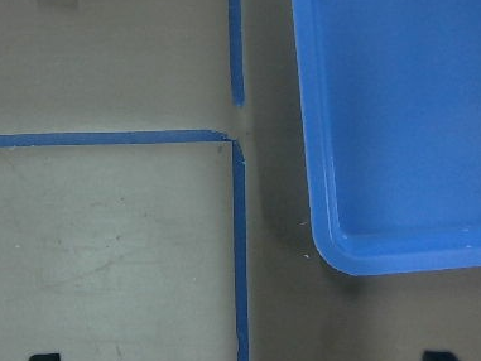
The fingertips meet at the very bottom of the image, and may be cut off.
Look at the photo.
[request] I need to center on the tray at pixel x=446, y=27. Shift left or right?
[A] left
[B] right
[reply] B
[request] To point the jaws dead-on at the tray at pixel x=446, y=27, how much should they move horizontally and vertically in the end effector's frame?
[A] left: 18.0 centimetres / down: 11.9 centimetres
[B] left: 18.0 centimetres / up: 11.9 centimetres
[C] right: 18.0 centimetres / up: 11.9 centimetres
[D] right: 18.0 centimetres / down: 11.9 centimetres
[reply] C
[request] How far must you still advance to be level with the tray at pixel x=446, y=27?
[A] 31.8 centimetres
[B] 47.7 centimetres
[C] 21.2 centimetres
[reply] A
